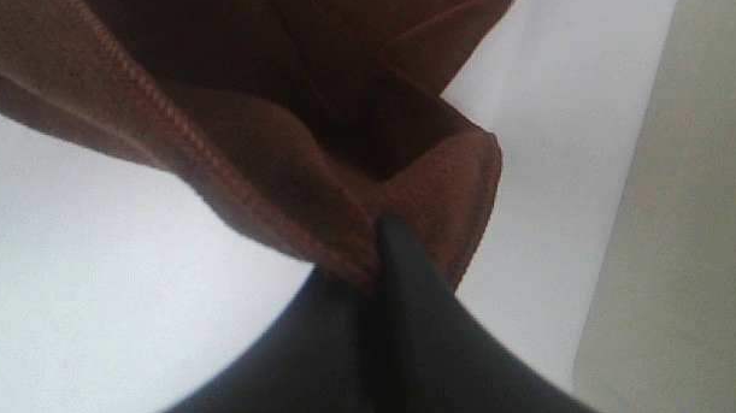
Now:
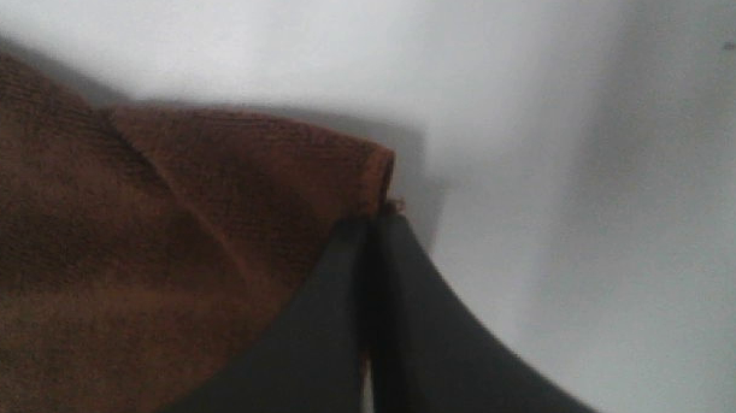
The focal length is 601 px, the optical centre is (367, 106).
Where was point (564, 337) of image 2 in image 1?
[506, 134]
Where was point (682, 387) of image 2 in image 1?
[548, 155]
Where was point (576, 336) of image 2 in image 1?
[510, 133]
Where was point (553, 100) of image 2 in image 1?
[505, 47]
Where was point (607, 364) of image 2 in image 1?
[521, 145]
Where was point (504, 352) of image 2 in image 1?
on the gripper
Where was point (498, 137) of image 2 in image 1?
[485, 59]
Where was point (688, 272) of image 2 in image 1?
[550, 112]
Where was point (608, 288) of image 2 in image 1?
[522, 116]
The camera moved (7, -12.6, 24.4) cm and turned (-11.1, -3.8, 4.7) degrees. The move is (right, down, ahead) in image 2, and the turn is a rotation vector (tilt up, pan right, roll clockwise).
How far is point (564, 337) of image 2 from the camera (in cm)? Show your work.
Match in image 1: (506, 134)
Lens distortion: small
Without the rotation = (506, 134) rotated by (11.1, 3.8, -4.7) degrees = (548, 3)
Shift in y = 3 - 337 = -334 px
Pixels from centre = 3 - 106 = -103 px
Depth = (focal length * move down - pixels from centre * move ahead) / shift = (601 * (-12.6) - (-103) * 24.4) / (-334) = (-7572.6 - (-2513.2)) / (-334) = -5059.4 / (-334) = 15.1 cm
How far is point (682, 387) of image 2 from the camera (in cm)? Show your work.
Match in image 1: (548, 155)
Lens distortion: small
Without the rotation = (548, 155) rotated by (11.1, 3.8, -4.7) degrees = (592, 21)
Shift in y = 21 - 387 = -366 px
Pixels from centre = 21 - 106 = -85 px
Depth = (focal length * move down - pixels from centre * move ahead) / shift = (601 * (-12.6) - (-85) * 24.4) / (-366) = (-7572.6 - (-2074)) / (-366) = -5498.6 / (-366) = 15.0 cm
